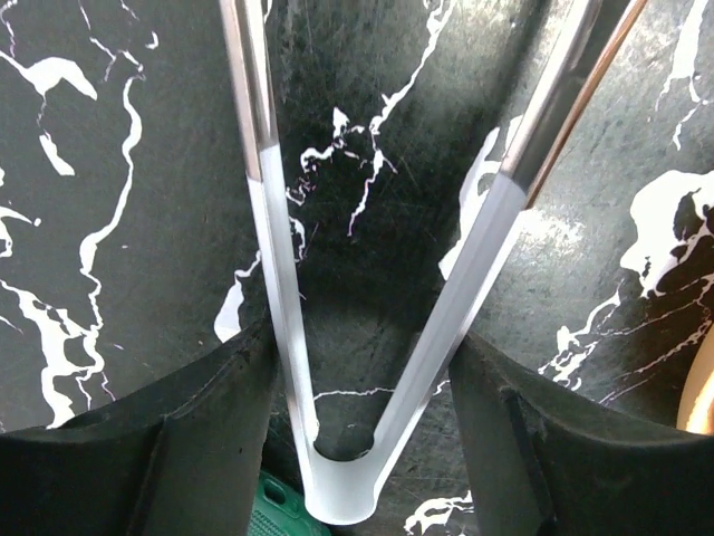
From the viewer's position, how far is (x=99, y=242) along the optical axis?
138 mm

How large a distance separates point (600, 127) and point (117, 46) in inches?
4.57

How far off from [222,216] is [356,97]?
0.158ft

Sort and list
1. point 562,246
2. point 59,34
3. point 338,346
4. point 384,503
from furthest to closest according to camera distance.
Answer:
1. point 384,503
2. point 338,346
3. point 562,246
4. point 59,34

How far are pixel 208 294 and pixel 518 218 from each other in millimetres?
92

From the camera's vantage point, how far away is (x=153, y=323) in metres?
0.15

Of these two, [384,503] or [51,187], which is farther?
[384,503]

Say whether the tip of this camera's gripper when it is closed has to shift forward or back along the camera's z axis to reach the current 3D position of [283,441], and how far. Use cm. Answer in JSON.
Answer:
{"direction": "forward", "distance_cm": 3.2}

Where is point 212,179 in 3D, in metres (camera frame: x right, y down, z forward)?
(-0.038, -0.023, 0.127)

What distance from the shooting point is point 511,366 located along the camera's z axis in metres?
0.10

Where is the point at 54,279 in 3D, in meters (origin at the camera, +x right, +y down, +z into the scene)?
(-0.090, 0.004, 0.145)

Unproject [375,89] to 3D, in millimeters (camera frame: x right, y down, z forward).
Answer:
(4, -42, 114)

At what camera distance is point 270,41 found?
4.31 inches

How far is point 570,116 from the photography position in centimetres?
11.4

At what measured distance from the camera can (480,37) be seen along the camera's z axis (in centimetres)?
10.8

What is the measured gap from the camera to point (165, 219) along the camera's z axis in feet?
0.44

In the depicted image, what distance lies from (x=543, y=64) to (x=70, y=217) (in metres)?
0.13

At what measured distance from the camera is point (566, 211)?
129 millimetres

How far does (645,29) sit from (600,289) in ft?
0.23

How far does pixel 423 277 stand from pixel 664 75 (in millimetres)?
77

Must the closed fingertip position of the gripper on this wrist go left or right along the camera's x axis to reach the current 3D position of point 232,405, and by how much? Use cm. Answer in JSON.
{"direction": "left", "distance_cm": 2.8}

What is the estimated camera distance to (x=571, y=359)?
0.16 meters

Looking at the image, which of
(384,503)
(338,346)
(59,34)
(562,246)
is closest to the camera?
(59,34)

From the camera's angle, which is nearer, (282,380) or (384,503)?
(282,380)

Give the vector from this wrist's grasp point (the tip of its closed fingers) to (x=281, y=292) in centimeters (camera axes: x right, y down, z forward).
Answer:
(-2.3, -1.2, -1.1)

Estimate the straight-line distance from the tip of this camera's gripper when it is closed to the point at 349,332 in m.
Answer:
0.005

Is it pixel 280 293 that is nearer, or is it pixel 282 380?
pixel 280 293
